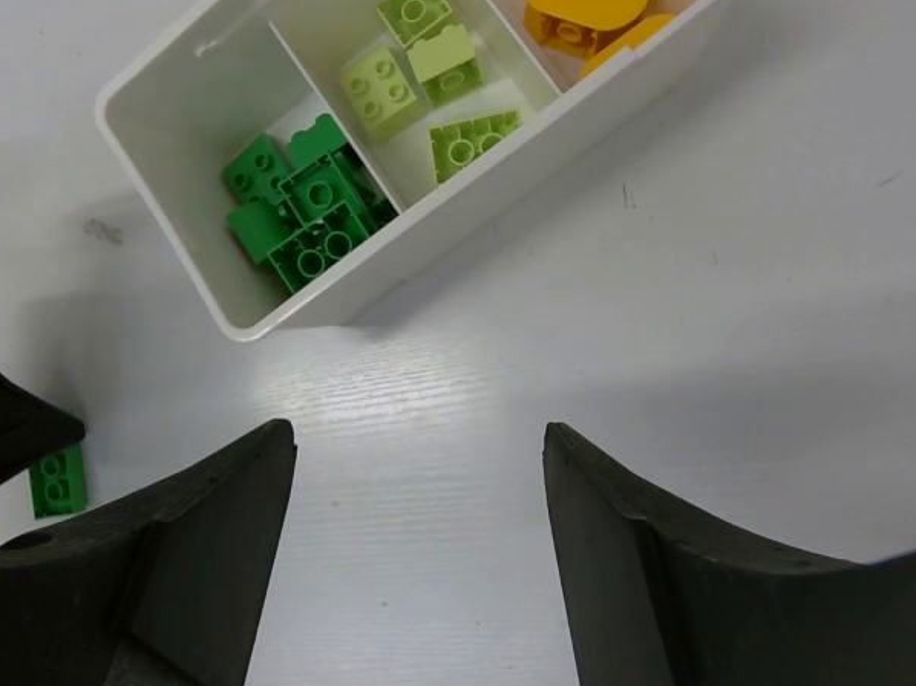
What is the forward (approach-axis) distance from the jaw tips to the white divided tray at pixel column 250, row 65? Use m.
That'd be 0.229 m.
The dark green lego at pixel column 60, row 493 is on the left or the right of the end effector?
It's left for the dark green lego at pixel column 60, row 493.
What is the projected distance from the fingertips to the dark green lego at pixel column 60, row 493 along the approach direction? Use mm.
About 92 mm along the axis.
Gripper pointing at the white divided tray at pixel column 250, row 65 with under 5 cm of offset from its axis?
No.
